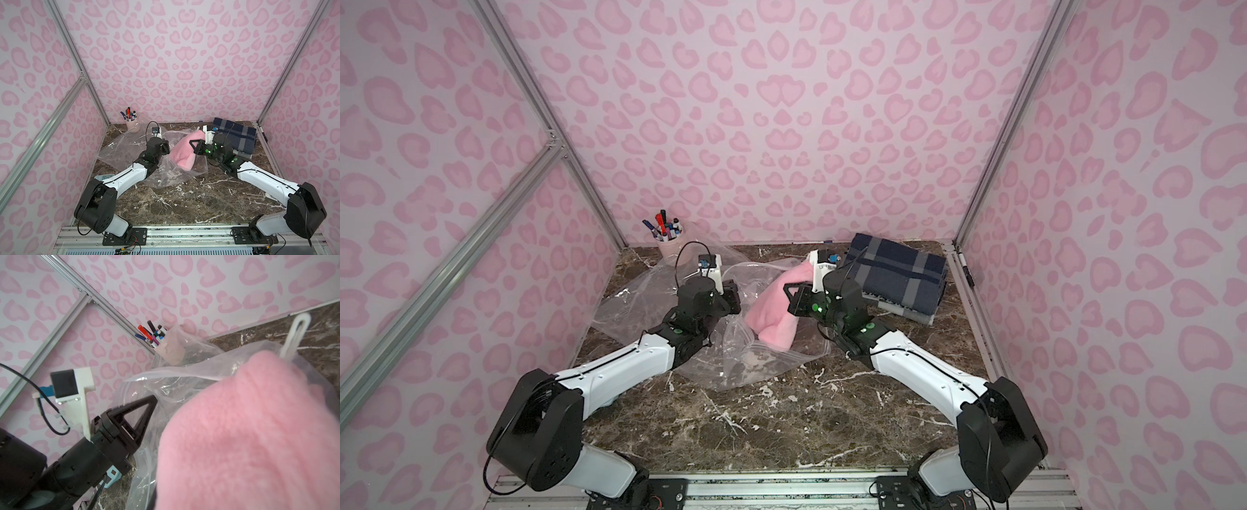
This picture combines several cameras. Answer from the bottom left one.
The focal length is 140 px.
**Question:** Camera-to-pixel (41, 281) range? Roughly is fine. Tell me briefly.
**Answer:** That's 0.53 metres.

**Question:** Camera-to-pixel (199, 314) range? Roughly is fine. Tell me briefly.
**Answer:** That's 0.51 metres.

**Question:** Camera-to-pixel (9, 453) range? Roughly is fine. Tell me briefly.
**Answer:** That's 0.14 metres.

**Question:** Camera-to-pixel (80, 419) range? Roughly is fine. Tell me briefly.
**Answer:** That's 0.19 metres.

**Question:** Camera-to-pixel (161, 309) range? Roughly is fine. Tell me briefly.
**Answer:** That's 0.57 metres.

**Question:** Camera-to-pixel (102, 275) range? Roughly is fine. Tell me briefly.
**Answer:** That's 0.54 metres.

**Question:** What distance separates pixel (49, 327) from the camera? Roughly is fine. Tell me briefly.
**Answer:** The camera is 0.54 metres from pixel (49, 327).

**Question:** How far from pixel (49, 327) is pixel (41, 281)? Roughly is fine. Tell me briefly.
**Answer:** About 0.15 metres.

